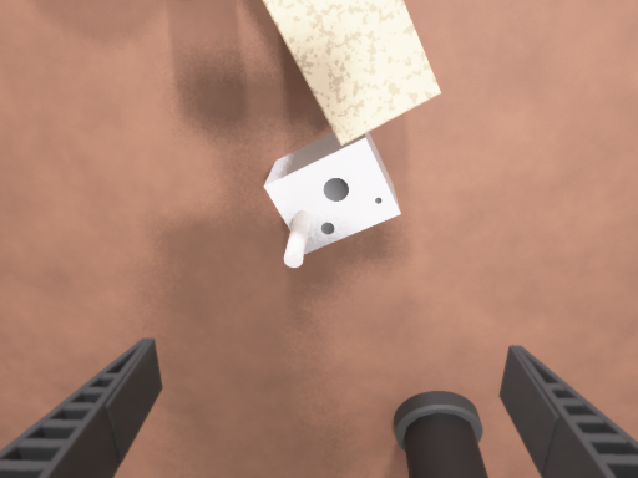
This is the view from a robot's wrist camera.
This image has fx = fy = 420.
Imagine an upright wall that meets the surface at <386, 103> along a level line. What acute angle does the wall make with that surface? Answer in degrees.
90°.
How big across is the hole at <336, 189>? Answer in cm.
1.7 centimeters.
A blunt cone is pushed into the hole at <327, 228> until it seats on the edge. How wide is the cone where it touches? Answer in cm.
0.9 centimeters.
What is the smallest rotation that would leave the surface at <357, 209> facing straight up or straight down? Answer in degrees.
0°.
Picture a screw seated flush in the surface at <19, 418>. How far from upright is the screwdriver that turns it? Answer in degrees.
0°.
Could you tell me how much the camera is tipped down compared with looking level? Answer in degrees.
61°.
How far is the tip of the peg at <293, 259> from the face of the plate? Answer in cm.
5.5 centimeters.
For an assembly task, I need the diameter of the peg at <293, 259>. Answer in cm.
1.1 centimeters.
